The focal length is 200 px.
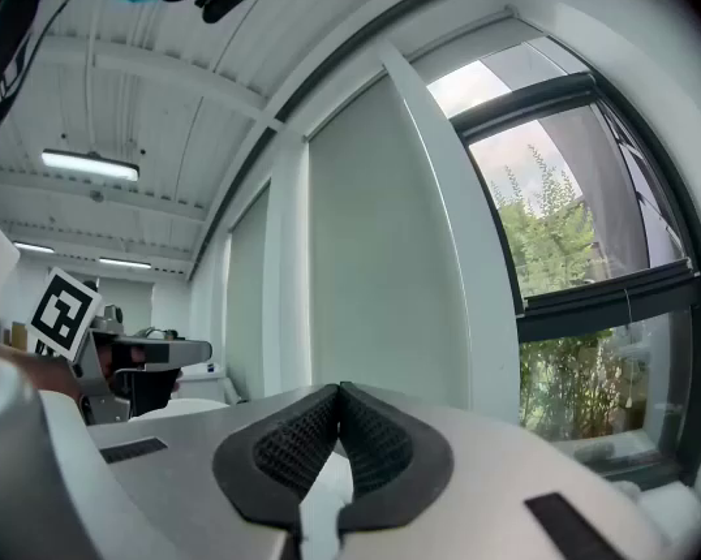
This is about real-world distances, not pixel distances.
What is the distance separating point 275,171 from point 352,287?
3.823 feet

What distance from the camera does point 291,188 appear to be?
1239 millimetres

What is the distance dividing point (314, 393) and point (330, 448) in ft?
0.129

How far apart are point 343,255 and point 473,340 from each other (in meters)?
0.668

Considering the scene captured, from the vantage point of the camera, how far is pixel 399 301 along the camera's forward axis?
723mm

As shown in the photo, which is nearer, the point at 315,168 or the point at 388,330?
the point at 388,330

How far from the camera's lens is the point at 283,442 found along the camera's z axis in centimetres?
6.0

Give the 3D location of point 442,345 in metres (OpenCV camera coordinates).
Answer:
(0.298, 0.210, 0.590)

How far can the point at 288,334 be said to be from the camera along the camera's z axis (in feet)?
3.232

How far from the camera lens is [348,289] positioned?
908mm

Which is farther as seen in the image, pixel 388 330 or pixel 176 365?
pixel 388 330

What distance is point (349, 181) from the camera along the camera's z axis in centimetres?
100.4

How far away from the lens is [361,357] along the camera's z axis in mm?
805

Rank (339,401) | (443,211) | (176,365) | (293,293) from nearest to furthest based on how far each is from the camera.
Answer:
(339,401) → (176,365) → (443,211) → (293,293)

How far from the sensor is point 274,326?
39.31 inches

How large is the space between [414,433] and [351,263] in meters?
0.872

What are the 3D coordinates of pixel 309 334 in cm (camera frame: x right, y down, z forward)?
(-22.8, 30.3, 106.0)

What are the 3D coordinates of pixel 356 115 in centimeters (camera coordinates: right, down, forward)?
(5.0, -104.8, 105.1)

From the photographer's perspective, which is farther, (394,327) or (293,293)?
(293,293)

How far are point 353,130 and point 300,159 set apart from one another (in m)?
0.512

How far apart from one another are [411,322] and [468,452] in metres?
0.666

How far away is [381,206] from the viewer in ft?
2.751

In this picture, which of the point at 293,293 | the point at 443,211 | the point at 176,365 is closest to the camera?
the point at 176,365
